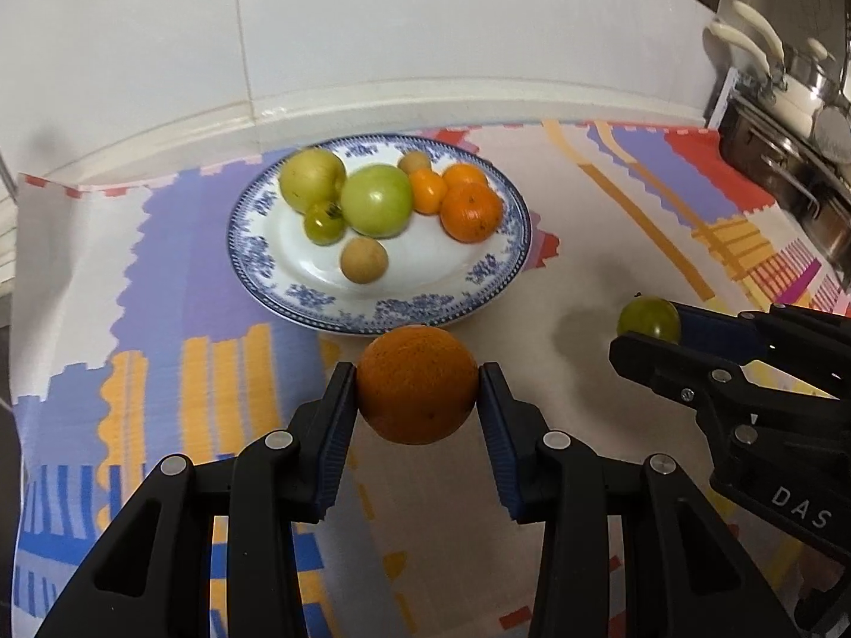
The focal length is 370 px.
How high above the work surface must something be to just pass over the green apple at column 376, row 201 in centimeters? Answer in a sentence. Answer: It reaches 4.6 centimeters.
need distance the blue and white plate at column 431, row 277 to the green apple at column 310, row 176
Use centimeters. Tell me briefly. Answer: ~10.6 centimeters
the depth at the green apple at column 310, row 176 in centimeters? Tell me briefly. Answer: 23.3 centimeters, roughly.
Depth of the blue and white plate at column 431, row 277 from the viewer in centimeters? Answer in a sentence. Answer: It's 22.4 centimeters away.
